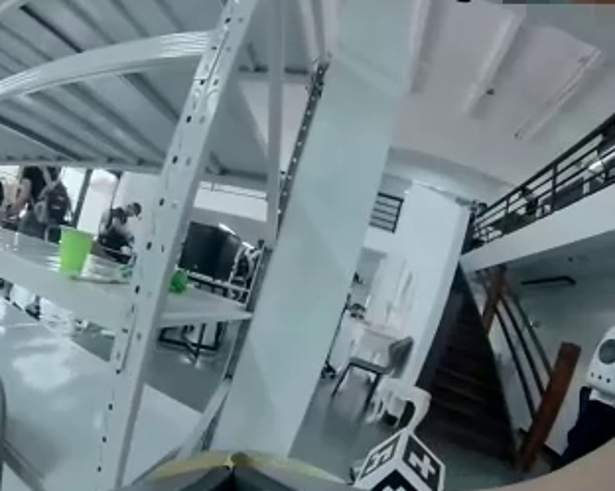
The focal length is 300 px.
The surface at (428, 280) is how far from the camera? In feet, please.

10.2 feet

Would you say the surface at (87, 383) sits under 4 feet away from the camera?

yes

Where along the depth axis is the surface at (444, 121), counting from the camera? In feet, please.

21.2 feet

Is the surface at (495, 326) nearer than 20 feet to the camera or not?

yes

How far away from the viewer does the surface at (493, 413) sit? In feet, please.

10.0 feet

